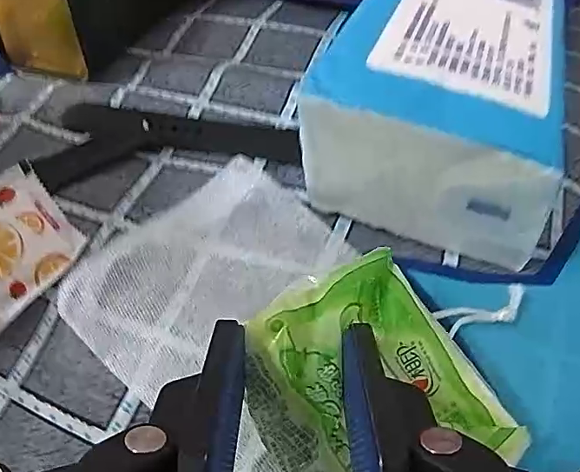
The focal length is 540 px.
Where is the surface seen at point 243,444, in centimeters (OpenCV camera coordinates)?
(-1.4, 6.2, 15.2)

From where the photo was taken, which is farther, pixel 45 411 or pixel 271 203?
pixel 271 203

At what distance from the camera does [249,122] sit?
0.799 feet

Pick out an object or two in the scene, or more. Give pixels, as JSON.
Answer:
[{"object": "mesh bag", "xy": [195, 270]}]

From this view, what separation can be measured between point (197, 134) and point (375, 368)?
0.17 metres

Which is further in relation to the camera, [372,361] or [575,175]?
[575,175]

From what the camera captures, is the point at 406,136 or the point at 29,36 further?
the point at 29,36

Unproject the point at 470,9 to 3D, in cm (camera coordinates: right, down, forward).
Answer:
(7.5, -9.2, 19.8)

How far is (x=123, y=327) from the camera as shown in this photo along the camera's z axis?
17.7cm

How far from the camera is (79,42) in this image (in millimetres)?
249

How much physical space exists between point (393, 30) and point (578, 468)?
6.49 inches

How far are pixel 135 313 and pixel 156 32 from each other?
0.629 feet

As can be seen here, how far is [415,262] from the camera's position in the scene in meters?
0.19

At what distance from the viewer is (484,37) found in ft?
0.61

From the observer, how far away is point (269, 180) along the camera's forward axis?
21.8 cm

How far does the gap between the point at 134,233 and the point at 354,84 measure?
101mm

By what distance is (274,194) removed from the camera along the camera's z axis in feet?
0.70

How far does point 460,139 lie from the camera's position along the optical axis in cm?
15.6
